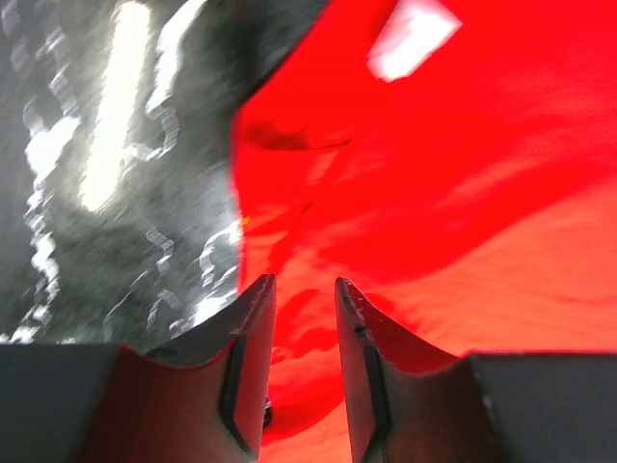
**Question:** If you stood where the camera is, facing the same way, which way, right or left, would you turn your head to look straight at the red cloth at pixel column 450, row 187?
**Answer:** right

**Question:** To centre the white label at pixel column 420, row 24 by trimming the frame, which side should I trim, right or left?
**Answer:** left

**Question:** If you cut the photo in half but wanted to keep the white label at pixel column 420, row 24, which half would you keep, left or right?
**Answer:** right

